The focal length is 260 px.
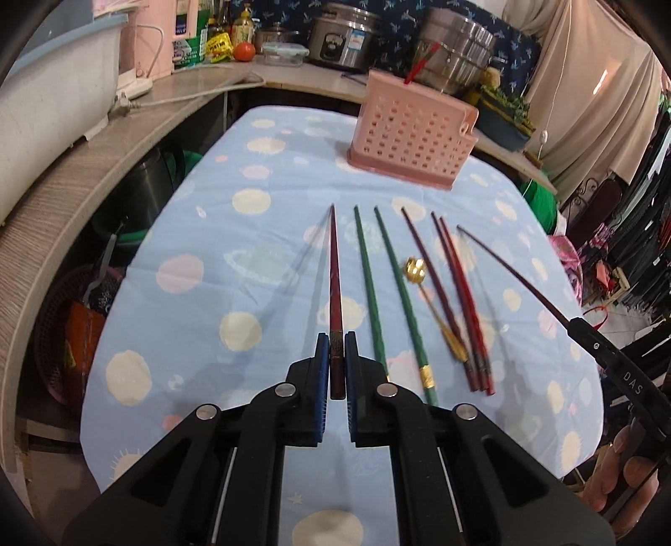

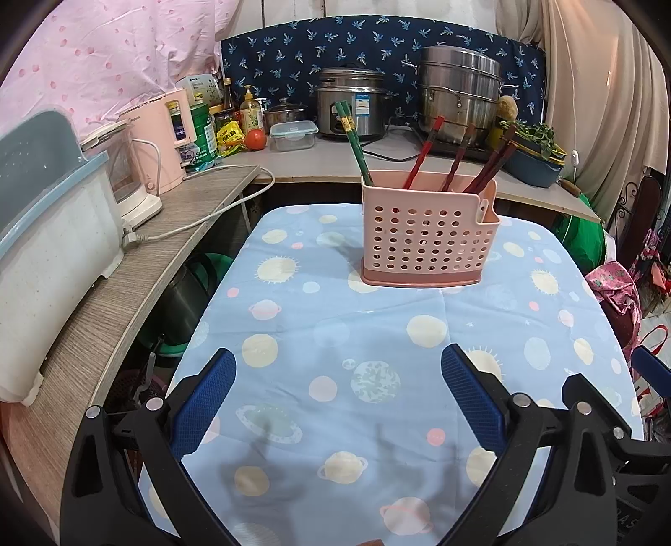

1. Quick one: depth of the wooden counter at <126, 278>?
29.3 cm.
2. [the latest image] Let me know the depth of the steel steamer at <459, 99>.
55.0 cm.
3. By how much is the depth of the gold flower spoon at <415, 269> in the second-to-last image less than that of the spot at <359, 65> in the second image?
54.4 cm.
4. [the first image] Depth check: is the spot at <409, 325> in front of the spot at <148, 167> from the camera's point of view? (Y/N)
Y.
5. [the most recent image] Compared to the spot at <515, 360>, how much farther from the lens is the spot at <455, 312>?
6.4 cm.
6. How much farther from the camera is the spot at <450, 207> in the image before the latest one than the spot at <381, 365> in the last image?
9.1 cm.
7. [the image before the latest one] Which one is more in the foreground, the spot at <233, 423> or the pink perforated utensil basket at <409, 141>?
The spot at <233, 423>.
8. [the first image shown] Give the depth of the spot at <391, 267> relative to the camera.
26.7 cm.
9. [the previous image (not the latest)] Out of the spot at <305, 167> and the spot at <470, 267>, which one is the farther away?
The spot at <305, 167>.
